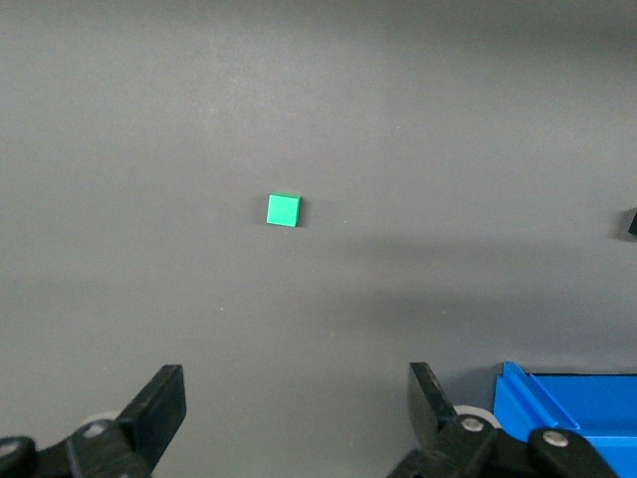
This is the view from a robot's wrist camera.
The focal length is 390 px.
What distance separates point (1,230) from the camera? A rough figure will do. Write numbers in words.
fifty-three centimetres
How far off is point (1,230) from point (328,429)? A rough figure will do. Write numbers in words.
fifty-four centimetres
i need the depth for point (253,243)
A rough figure will do. Write numbers in words.
fifty-two centimetres
